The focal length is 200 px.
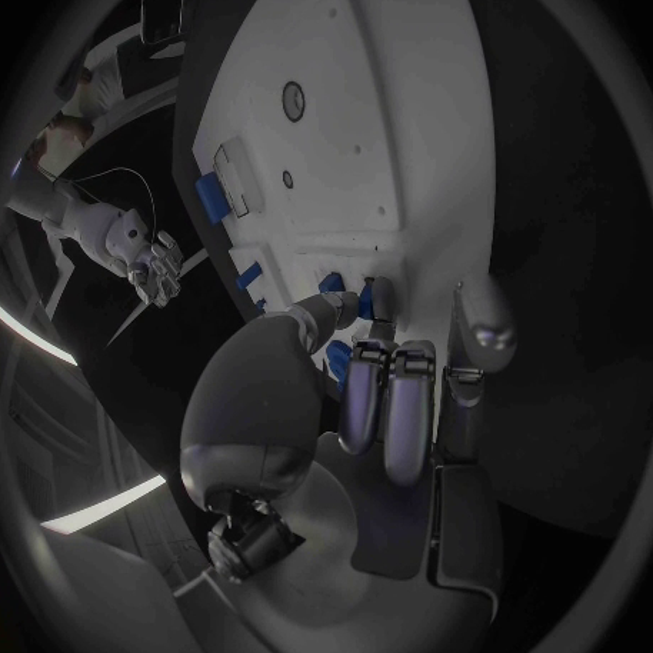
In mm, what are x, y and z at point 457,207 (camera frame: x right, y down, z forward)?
(67, -48, 78)

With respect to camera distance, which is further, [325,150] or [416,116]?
[325,150]

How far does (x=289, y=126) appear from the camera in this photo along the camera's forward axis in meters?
0.107

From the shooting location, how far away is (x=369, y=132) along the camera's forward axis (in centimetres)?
7.9

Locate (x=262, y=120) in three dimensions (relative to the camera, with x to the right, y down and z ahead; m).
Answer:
(-0.054, -0.133, 0.119)

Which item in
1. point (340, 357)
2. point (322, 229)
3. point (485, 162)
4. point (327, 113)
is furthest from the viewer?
point (340, 357)

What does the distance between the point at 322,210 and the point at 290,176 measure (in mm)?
36

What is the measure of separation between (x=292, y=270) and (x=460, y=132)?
0.661ft

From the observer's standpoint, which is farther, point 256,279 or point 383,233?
point 256,279

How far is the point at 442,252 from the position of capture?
0.320 feet

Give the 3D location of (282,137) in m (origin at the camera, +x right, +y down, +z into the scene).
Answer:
(-0.034, -0.112, 0.117)

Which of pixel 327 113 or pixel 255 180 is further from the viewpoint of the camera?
pixel 255 180

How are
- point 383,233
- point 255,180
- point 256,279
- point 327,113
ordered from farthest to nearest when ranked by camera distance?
point 256,279
point 255,180
point 383,233
point 327,113

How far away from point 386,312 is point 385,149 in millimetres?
78

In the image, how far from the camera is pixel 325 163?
4.26 inches

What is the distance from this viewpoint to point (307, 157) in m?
0.114

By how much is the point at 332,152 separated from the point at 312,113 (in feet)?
0.081

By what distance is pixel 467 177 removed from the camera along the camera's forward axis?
67mm

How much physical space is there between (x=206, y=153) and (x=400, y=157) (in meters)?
0.297

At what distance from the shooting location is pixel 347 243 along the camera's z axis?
0.478ft

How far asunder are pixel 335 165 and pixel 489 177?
86mm

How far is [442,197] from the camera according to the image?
82 millimetres

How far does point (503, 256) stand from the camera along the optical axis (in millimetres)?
72
